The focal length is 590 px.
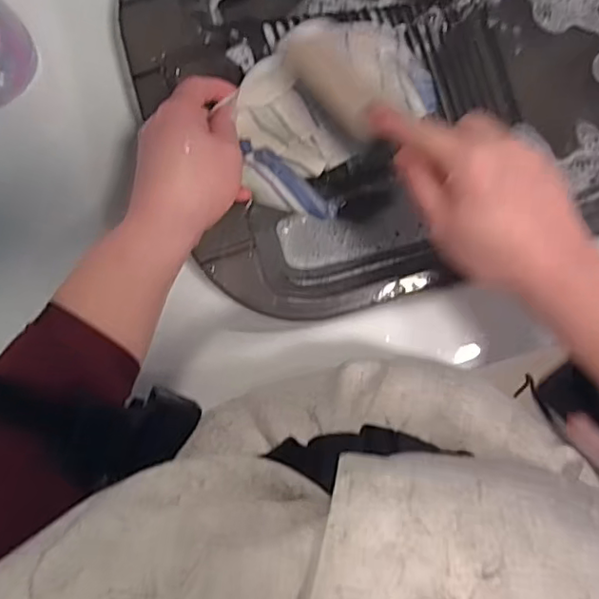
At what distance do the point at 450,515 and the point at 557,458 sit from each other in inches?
7.08

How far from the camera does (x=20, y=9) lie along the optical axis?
0.46 metres

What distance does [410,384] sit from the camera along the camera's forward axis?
32.7cm

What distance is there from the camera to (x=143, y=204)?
33.4 centimetres

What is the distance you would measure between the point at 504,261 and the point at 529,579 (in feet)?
0.63

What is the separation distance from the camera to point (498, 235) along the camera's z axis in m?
0.32

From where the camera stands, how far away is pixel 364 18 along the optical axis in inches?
18.63

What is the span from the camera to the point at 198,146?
35.0cm

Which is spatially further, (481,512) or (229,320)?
(229,320)

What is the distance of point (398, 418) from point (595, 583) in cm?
14.6

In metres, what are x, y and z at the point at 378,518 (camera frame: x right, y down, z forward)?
(0.022, 0.059, 0.167)

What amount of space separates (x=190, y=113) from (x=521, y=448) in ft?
0.89

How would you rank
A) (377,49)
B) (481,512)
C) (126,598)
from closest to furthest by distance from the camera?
(126,598), (481,512), (377,49)

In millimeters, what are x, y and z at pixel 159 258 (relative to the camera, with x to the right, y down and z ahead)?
(-77, -24, 329)

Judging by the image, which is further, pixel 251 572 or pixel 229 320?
pixel 229 320

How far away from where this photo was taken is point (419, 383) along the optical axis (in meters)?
0.33

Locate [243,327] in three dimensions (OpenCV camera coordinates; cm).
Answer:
(-4.2, 2.0, 46.0)

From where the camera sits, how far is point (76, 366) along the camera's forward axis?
308 mm

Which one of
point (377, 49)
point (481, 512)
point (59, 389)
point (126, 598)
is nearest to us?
point (126, 598)

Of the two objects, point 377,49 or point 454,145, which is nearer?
point 454,145

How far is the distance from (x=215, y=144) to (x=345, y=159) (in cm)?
12.8

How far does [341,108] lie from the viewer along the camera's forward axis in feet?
1.35

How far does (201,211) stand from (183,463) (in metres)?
0.17
